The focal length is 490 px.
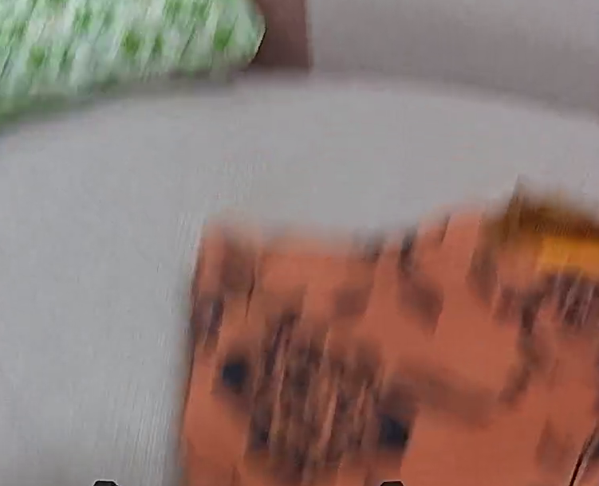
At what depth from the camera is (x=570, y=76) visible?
600 millimetres

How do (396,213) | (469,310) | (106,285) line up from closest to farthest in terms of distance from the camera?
(469,310), (106,285), (396,213)

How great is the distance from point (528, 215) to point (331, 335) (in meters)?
0.171

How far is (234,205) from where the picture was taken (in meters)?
0.355

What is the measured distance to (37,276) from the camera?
288 mm

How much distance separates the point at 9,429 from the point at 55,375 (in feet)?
0.125

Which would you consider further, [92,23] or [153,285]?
[92,23]

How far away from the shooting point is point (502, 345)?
0.220m

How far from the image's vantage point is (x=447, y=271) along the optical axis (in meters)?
0.262

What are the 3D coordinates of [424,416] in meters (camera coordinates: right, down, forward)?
(0.052, 0.068, 0.186)

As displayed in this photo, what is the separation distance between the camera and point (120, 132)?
0.456 m

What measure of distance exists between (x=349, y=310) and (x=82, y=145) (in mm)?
336

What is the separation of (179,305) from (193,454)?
0.374 feet

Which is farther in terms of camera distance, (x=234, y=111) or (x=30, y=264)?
(x=234, y=111)

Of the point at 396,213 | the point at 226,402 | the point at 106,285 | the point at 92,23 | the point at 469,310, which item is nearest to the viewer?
the point at 226,402

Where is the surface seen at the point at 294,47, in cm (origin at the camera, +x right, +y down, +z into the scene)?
(0.0, -25.7, 60.7)

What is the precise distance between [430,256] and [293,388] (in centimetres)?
12.1

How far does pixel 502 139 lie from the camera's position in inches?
20.03

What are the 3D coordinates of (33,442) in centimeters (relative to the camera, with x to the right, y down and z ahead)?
(-12.6, 9.0, 19.5)

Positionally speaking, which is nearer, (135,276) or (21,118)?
(135,276)

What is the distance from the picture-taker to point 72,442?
19.6cm

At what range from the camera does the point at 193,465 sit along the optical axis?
0.529 feet

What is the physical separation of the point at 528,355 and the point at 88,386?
218 mm
